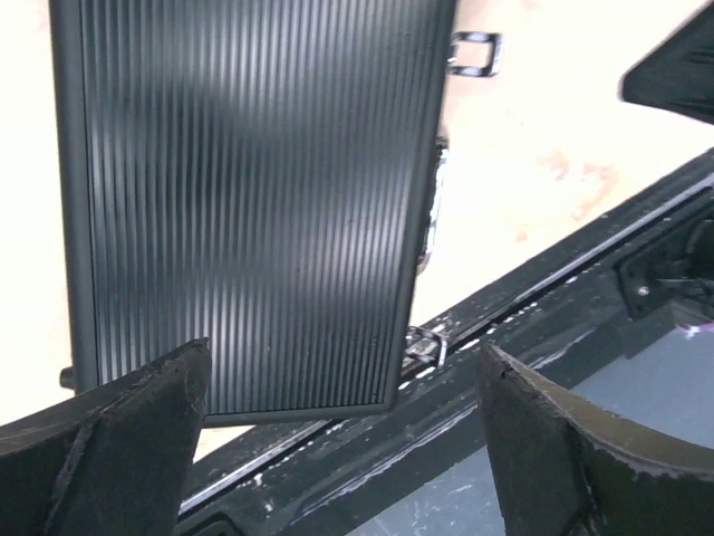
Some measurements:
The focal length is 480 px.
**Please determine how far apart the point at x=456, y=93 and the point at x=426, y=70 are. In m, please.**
0.078 metres

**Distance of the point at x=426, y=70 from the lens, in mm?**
281 millimetres

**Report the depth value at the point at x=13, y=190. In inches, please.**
11.4 inches

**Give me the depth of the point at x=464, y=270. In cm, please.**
40.1 centimetres

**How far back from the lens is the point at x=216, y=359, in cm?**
29.3 centimetres

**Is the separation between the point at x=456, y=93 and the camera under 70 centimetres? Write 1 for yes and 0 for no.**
1

